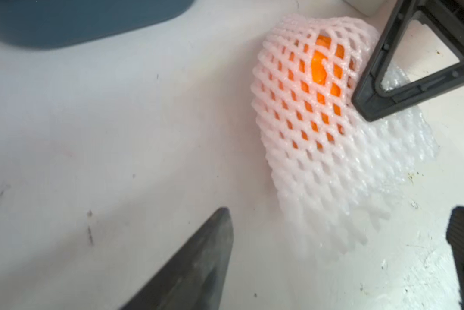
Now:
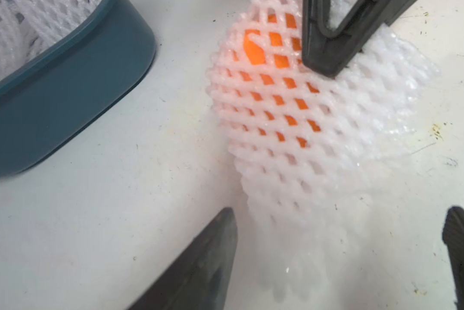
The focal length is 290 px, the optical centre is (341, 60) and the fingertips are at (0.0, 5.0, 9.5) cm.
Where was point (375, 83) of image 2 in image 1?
[397, 142]
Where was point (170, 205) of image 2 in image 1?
[177, 143]
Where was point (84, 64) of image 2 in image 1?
out of view
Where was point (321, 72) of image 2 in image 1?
[361, 113]
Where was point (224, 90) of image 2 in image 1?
[280, 86]
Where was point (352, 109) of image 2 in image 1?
[375, 151]
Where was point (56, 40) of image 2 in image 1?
out of view
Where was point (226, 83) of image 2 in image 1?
[286, 82]
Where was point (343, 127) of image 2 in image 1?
[366, 161]
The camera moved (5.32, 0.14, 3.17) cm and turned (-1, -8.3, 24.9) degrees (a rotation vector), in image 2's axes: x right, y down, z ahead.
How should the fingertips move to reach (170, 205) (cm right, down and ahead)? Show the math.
In image 1: (177, 143)
Lens distortion: small
Corrected for the turn = (177, 143) rotated by (1, 8.3, -24.9) degrees = (273, 182)
Parallax in x = 273 - 170 = 103 px
Pixels from centre = 273 - 341 = -68 px
Depth = (focal length * move right - pixels from centre * move ahead) / parallax = (290 * 5.32 - (-68) * 3.17) / 103 = (1542.8 - (-215.56)) / 103 = 1758.36 / 103 = 17.1 cm
Right of the camera ≈ -10.1 cm
Down from the camera ≈ 8.0 cm
Offset = (right, down, depth) - fingertips = (-10.1, 8.0, 17.1) - (0.0, 5.0, 9.5) = (-10.1, 3.0, 7.6) cm
Between the fingers? no
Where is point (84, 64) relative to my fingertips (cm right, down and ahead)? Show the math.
In image 1: out of view, so can't triangulate
Depth by eye ≈ 18.7 cm
Right of the camera = (x - centre x) * depth / focal length = (84 - 341) * 18.7 / 290 = -16.6 cm
Down from the camera = (y - centre y) * depth / focal length = (64 - 60) * 18.7 / 290 = 0.3 cm
Offset = (right, down, depth) - fingertips = (-16.6, 0.3, 18.7) - (0.0, 5.0, 9.5) = (-16.6, -4.7, 9.2) cm
Between the fingers? no
